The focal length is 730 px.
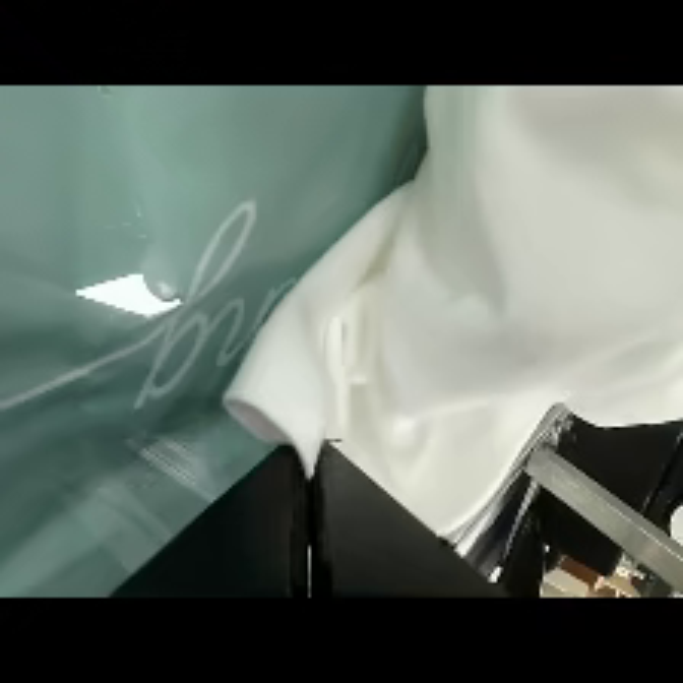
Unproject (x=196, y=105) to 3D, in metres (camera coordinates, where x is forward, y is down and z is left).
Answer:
(0.126, -0.043, 0.021)

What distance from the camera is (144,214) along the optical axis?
0.126 metres

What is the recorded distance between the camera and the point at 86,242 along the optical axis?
4.65 inches

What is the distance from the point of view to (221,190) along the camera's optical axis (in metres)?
0.139

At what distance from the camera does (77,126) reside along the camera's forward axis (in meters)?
0.108

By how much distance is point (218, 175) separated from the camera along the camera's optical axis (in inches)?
5.37

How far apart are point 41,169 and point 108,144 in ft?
0.040

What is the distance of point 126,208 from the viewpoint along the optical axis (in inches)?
4.80

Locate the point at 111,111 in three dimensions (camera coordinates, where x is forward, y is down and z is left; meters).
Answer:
(0.112, -0.037, 0.032)

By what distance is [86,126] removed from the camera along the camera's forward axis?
0.359 ft

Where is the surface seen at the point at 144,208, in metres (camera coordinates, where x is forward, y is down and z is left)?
(0.125, -0.025, 0.030)

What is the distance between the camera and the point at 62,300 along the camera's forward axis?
119 millimetres

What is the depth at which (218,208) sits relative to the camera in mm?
140
